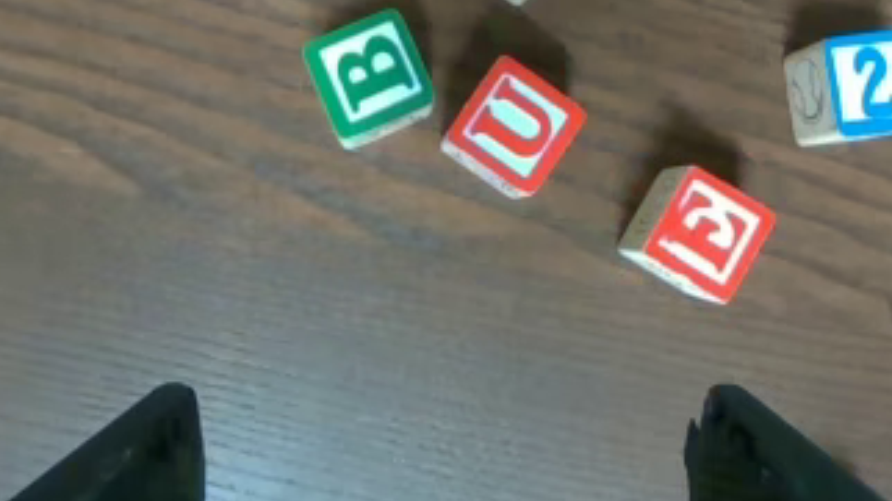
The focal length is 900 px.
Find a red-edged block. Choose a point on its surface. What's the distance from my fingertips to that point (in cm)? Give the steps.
Where the fingertips would meet: at (430, 438), depth ≈ 9.5 cm
Red-edged block: at (522, 120), depth ≈ 25.6 cm
Ahead = object depth - fingertip depth = 25.6 - 9.5 = 16.1 cm
Right of the fingertips ≈ 2.4 cm
Down from the fingertips ≈ -3.4 cm
Total distance = √(ahead² + right² + down²) = √(16.1² + 2.4² + (-3.4)²) = 16.6 cm
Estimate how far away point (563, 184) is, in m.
0.28
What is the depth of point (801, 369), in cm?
28.2
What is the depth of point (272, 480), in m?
0.27
